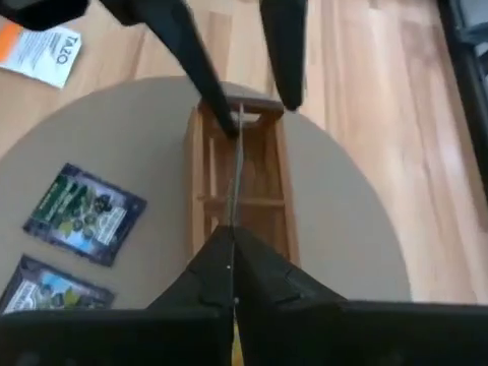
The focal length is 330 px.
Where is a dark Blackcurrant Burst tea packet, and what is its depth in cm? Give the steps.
Position in the image: (85, 214)
Edges: (44, 196), (126, 235)
Size in the image = sqrt((126 - 44)^2 + (235 - 196)^2) = 91 px
True size: about 7.4 cm
Depth = focal length * true size / size in the image = 330 * 7.4 / 91 = 26.8 cm
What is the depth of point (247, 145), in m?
0.302
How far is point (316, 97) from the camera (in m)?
0.363
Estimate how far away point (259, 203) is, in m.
0.248
